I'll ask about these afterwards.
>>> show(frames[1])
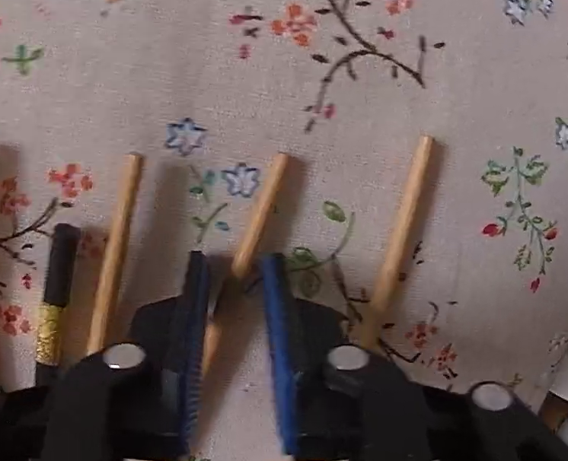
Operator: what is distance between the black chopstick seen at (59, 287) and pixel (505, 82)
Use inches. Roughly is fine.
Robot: About 6 in
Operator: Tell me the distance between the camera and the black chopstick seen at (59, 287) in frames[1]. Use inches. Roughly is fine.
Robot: About 4 in
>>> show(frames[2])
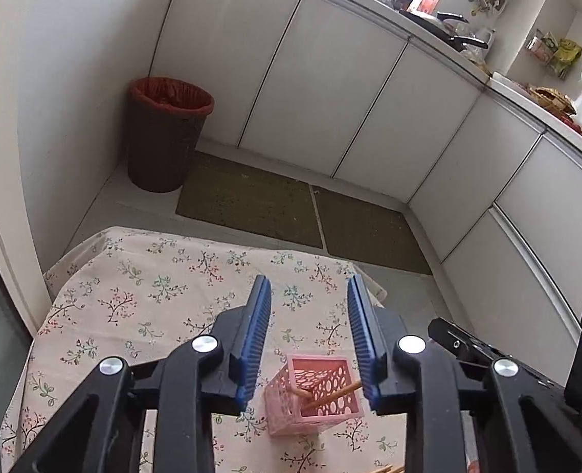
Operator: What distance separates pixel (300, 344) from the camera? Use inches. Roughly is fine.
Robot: About 18 in
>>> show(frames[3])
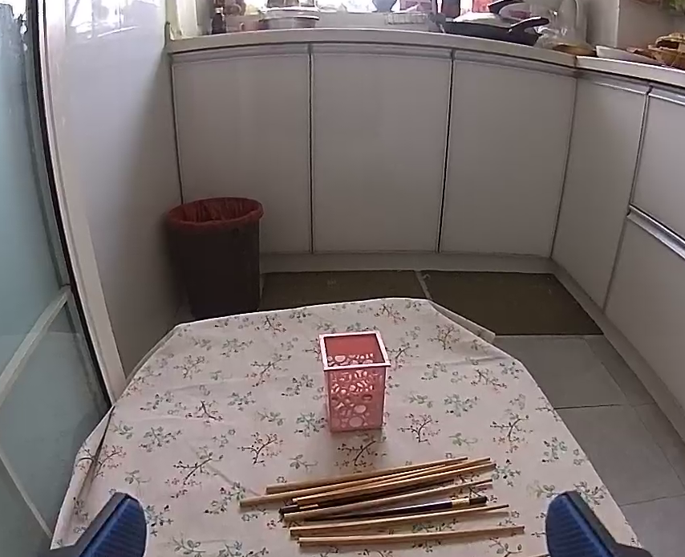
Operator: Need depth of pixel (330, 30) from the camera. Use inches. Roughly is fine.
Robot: About 50 in
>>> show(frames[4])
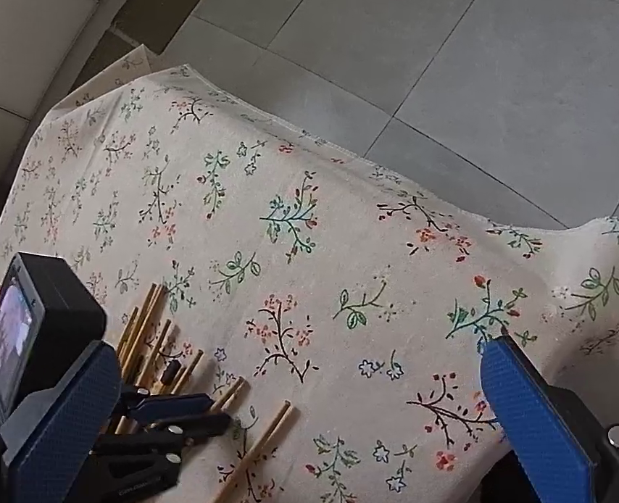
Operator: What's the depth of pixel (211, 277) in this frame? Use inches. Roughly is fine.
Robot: About 12 in
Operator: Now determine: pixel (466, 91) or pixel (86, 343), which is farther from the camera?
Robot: Pixel (466, 91)
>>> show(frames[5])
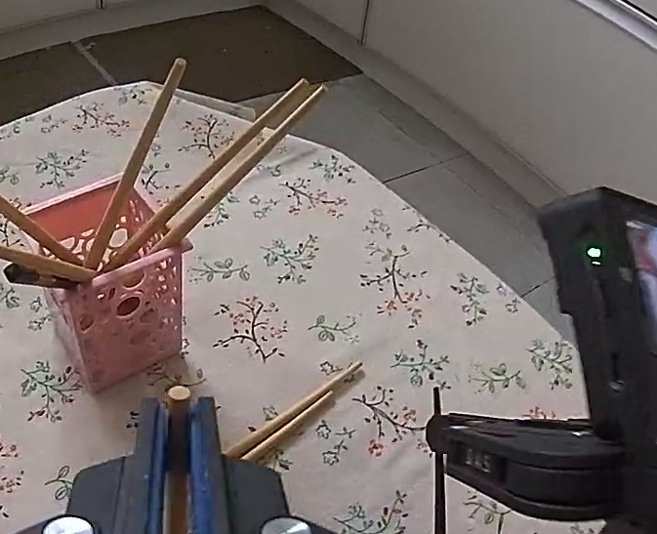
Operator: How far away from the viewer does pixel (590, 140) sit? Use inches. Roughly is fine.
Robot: About 33 in
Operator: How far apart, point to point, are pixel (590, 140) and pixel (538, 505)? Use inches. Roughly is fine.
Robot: About 32 in
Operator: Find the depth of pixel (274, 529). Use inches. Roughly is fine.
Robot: About 3 in
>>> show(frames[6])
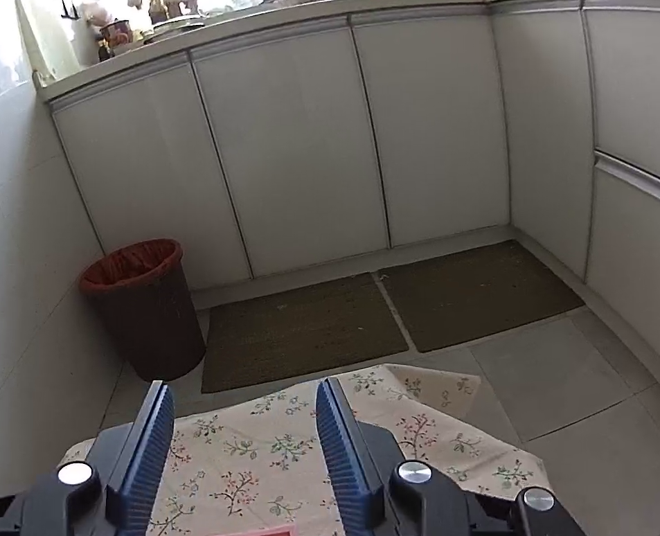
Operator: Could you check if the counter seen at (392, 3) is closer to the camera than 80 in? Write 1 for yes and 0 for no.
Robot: 1
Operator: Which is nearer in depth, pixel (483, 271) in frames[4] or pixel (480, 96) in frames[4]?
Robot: Pixel (483, 271) in frames[4]
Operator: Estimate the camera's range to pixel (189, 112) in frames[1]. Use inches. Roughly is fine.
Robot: About 4 in
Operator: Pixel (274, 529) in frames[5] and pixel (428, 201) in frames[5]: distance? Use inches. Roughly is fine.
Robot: About 37 in
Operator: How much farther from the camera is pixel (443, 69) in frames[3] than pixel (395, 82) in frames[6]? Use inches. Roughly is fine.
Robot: 12 in
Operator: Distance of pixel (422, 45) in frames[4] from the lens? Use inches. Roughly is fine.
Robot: About 22 in
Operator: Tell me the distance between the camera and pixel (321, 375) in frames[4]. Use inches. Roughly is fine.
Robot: About 10 in
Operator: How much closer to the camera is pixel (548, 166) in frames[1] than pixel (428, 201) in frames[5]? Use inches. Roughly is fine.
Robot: 33 in
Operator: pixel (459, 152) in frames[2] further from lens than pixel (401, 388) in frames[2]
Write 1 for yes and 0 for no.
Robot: 1
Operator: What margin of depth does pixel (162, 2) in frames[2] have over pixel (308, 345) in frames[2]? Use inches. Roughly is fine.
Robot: About 10 in
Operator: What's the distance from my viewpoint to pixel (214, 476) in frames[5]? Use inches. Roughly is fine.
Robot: About 3 in
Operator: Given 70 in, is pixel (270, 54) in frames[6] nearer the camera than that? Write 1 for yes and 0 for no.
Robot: 1
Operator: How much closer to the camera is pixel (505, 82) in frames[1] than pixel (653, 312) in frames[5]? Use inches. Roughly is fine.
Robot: 1 in
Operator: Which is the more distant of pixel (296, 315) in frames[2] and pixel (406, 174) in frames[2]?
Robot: Pixel (406, 174) in frames[2]
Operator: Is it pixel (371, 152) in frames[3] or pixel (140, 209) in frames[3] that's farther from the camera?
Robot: Pixel (371, 152) in frames[3]
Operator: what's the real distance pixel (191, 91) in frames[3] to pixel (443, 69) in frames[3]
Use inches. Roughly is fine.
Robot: About 29 in
